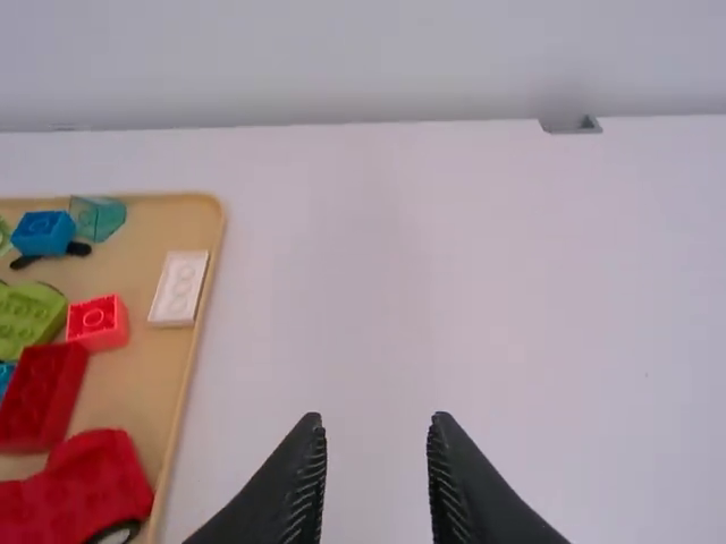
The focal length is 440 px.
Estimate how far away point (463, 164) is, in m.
0.449
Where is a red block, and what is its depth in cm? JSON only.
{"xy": [39, 401], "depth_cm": 26.1}
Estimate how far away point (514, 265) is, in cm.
36.4
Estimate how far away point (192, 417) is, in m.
0.282
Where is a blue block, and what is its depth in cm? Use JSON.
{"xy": [43, 232], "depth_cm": 34.5}
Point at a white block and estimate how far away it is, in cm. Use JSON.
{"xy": [175, 303], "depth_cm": 32.2}
